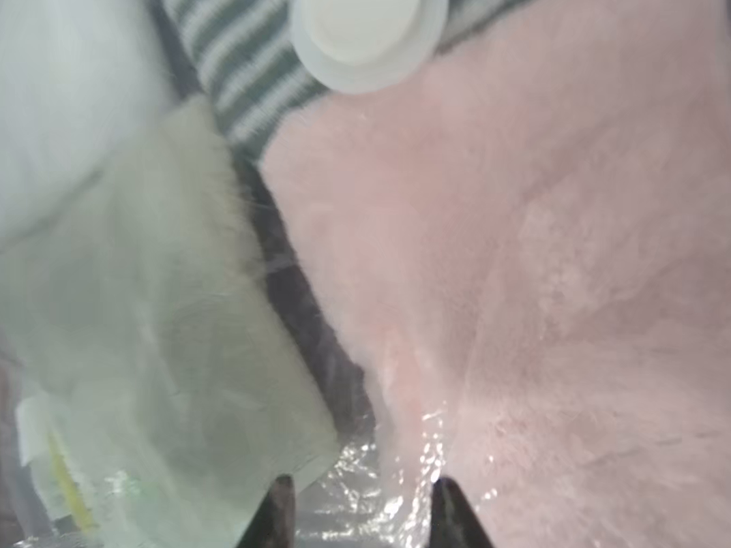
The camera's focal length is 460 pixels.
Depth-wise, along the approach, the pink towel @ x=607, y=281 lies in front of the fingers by 4.9 cm.
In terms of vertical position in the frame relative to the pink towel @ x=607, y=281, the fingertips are further down.
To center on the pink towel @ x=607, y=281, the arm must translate right.
